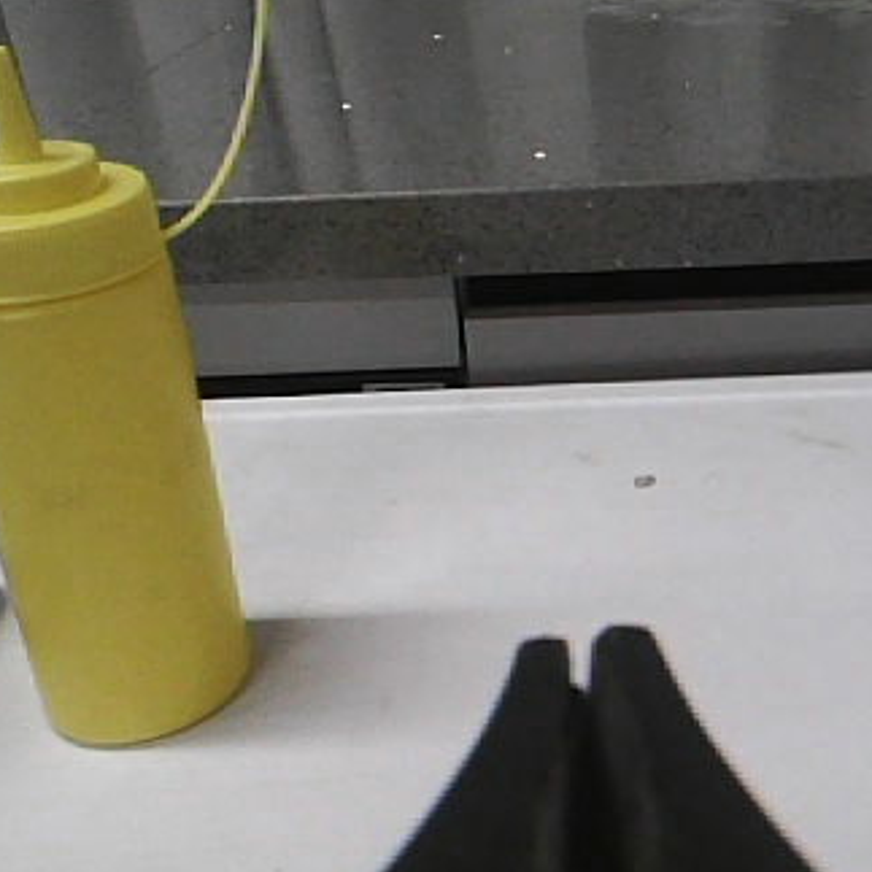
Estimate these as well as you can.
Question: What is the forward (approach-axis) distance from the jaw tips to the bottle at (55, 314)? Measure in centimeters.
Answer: 22.2 centimeters.

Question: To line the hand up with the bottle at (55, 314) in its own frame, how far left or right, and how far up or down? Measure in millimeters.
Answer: Left 138 millimeters / down 34 millimeters.

